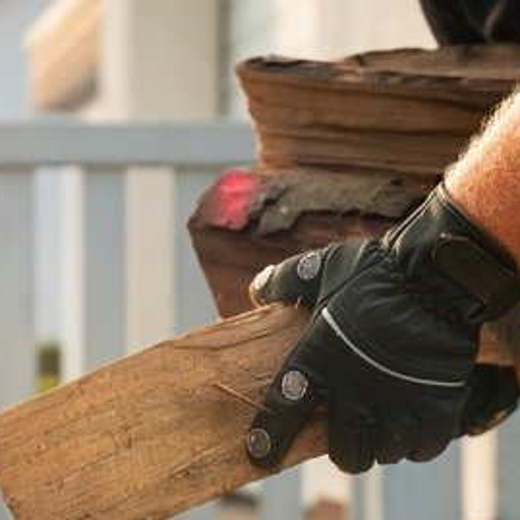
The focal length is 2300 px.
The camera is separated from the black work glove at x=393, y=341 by 130 centimetres.
